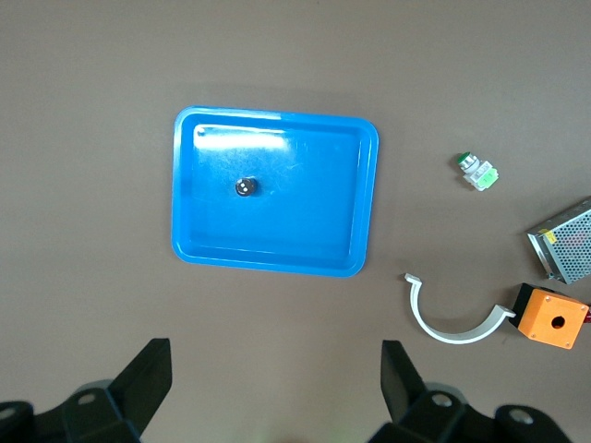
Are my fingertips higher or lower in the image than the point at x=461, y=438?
higher

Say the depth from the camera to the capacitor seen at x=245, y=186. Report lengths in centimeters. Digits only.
58.0

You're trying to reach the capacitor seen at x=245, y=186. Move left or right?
left

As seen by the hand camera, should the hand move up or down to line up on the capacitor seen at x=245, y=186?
up

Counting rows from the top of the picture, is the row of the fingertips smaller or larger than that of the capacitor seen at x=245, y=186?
larger

